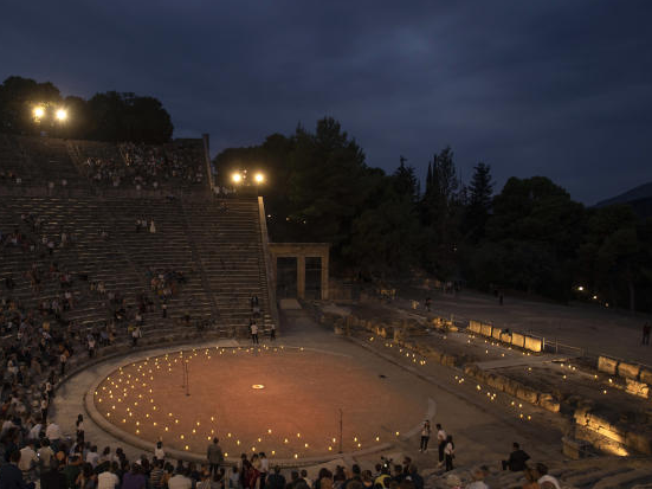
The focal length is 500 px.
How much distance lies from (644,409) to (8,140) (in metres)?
45.6

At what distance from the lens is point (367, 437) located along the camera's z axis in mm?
15325

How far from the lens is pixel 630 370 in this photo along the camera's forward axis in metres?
21.5

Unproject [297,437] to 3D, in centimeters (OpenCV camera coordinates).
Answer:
(-92, 585, 1484)

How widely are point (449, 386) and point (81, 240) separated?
22415 millimetres

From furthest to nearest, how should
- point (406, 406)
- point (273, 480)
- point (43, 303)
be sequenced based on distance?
point (43, 303)
point (406, 406)
point (273, 480)

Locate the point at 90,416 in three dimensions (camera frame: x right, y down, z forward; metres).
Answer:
(-7.85, 5.74, 15.13)

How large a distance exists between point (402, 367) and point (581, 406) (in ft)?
22.7

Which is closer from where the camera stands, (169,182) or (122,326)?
(122,326)

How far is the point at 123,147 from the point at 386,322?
31.4 meters

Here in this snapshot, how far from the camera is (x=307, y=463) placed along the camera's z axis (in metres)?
13.3

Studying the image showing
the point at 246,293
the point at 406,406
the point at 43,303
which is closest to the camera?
the point at 406,406

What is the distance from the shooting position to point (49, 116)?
185 feet

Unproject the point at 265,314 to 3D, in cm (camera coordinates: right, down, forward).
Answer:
(-373, 419, 2935)

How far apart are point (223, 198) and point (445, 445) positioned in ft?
98.4

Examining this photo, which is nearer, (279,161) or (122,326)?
(122,326)

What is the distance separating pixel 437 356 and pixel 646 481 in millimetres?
12902

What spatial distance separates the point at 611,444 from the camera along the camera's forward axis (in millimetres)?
16111

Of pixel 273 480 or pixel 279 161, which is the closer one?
pixel 273 480

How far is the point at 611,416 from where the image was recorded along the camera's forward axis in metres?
17.5

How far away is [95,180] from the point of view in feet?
124

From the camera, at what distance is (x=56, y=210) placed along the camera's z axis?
100ft

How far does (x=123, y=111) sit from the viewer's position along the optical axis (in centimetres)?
6176
